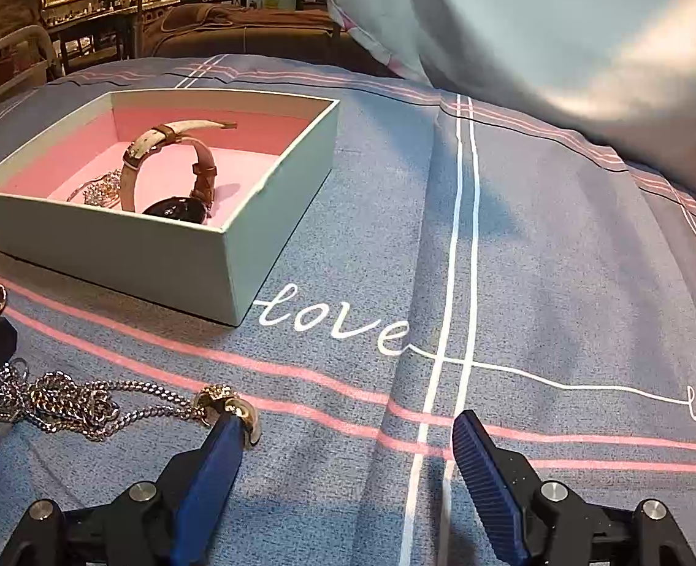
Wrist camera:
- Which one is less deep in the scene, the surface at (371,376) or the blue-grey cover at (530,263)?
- the surface at (371,376)
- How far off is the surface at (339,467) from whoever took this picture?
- approx. 11.8 cm
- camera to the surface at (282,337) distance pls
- approx. 14.9 cm
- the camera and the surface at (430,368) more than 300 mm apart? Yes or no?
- no
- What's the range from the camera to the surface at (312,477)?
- approx. 11.4 cm
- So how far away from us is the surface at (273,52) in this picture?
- approx. 96.4 cm
